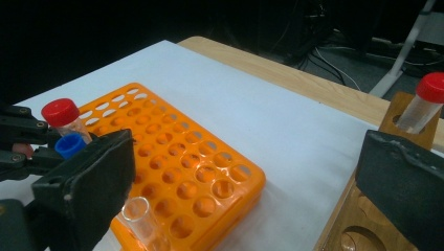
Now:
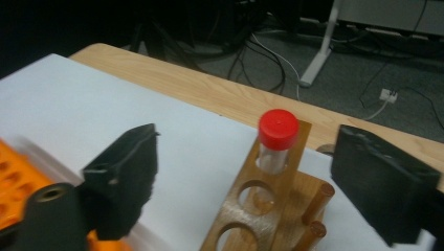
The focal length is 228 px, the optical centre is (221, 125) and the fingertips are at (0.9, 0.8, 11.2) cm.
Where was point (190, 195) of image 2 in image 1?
[300, 161]
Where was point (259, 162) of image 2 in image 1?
[399, 121]
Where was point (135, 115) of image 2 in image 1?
[242, 93]
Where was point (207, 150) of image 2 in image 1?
[311, 128]
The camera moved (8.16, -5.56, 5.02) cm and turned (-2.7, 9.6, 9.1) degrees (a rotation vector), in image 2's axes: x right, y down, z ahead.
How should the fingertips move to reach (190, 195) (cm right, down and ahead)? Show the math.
In image 1: (300, 161)
Lens distortion: small
Corrected for the turn = (300, 161) rotated by (2.7, -9.6, -9.1) degrees = (263, 139)
Disparity in x = 263 - 190 = 73 px
Pixels from centre = 263 - 221 = 42 px
Depth = (focal length * move right - pixels from centre * move ahead) / disparity = (228 * 8.16 - 42 * 5.02) / 73 = (1860.48 - 210.84) / 73 = 1649.64 / 73 = 22.6 cm
Right of the camera = (x - centre x) * depth / focal length = (190 - 221) * 22.6 / 228 = -3.1 cm
Down from the camera = (y - centre y) * depth / focal length = (195 - 125) * 22.6 / 228 = 6.9 cm
Offset = (right, down, depth) - fingertips = (-3.1, 6.9, 22.6) - (0.9, 0.8, 11.2) = (-4.0, 6.1, 11.4) cm
Is that point where the fingertips would close? no
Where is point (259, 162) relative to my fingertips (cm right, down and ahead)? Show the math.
In image 1: (399, 121)
Lens distortion: small
Corrected for the turn = (399, 121) rotated by (2.7, -9.6, -9.1) degrees = (342, 89)
Disparity in x = 342 - 259 = 83 px
Pixels from centre = 342 - 221 = 121 px
Depth = (focal length * move right - pixels from centre * move ahead) / disparity = (228 * 8.16 - 121 * 5.02) / 83 = (1860.48 - 607.42) / 83 = 1253.06 / 83 = 15.1 cm
Right of the camera = (x - centre x) * depth / focal length = (259 - 221) * 15.1 / 228 = 2.5 cm
Down from the camera = (y - centre y) * depth / focal length = (162 - 125) * 15.1 / 228 = 2.5 cm
Offset = (right, down, depth) - fingertips = (2.5, 2.5, 15.1) - (0.9, 0.8, 11.2) = (1.6, 1.7, 3.9) cm
Is that point where the fingertips would close? no
